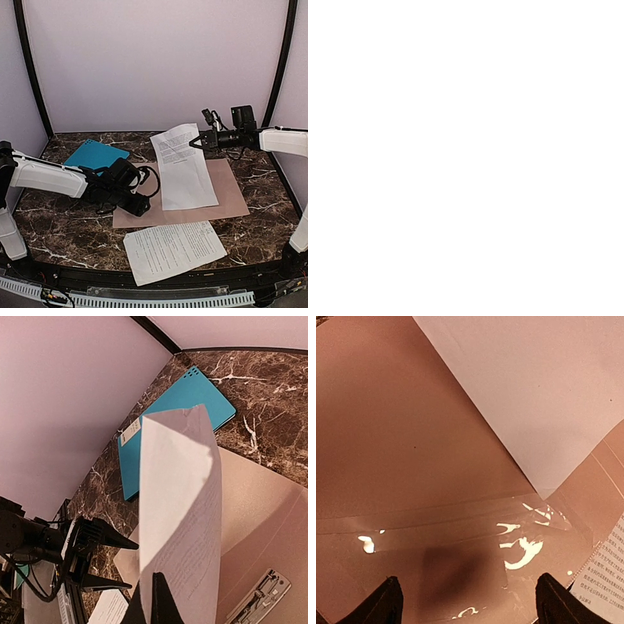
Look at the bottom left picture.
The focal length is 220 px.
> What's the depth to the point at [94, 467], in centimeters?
Roughly 75.6 cm from the viewpoint.
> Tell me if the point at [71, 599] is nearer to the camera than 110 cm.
Yes
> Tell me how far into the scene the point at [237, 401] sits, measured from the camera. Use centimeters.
Roughly 38.1 cm from the viewpoint.
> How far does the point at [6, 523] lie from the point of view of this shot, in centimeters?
Roughly 23.2 cm from the viewpoint.
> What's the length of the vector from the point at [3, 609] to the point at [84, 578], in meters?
Close to 3.366 m.
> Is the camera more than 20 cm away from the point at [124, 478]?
Yes
